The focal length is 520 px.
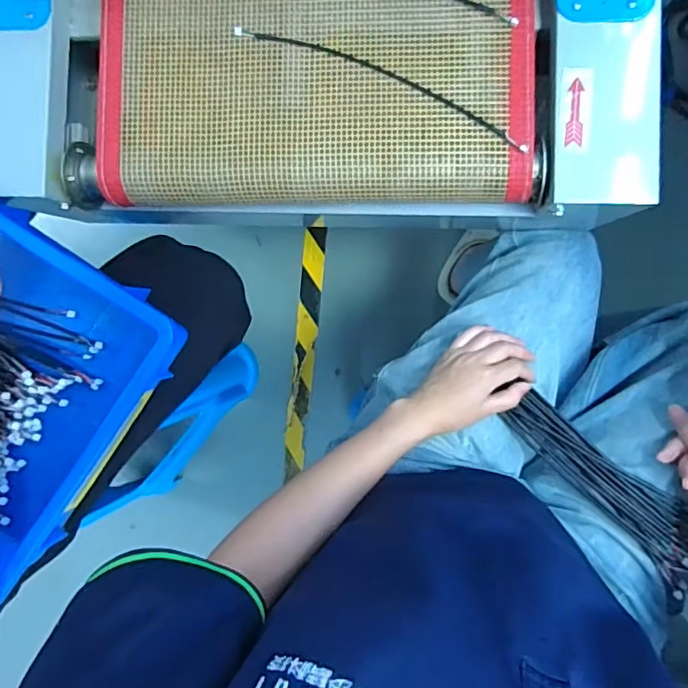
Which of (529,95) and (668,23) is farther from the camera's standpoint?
(668,23)

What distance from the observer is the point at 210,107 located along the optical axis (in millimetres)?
467

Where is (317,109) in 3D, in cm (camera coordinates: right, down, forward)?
(-2.4, -21.8, 46.0)

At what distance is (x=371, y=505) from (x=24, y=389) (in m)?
0.349

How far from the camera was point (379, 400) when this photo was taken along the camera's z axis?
57.7 centimetres

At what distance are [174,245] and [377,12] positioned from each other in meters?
0.328

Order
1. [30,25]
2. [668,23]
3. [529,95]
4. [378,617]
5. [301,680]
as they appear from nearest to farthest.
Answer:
1. [301,680]
2. [378,617]
3. [529,95]
4. [30,25]
5. [668,23]

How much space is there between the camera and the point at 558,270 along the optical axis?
1.767 feet

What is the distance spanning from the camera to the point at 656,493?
18.79 inches

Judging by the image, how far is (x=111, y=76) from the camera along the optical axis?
465mm

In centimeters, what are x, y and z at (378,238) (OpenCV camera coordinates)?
(6.9, -21.1, 99.7)

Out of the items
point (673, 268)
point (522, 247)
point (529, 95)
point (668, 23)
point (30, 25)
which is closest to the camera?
point (529, 95)

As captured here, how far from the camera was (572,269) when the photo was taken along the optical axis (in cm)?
53.8

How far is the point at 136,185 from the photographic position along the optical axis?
48.1 centimetres

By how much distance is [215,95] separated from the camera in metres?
0.463

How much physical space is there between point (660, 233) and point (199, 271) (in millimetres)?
908

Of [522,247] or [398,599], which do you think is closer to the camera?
[398,599]

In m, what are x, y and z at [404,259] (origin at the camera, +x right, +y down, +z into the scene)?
(0.120, -0.168, 0.990)

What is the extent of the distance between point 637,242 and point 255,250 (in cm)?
78.9

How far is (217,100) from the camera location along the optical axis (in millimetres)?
465

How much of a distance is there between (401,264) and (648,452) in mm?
597

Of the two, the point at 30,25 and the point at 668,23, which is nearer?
the point at 30,25

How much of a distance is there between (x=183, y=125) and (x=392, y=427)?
0.336 meters
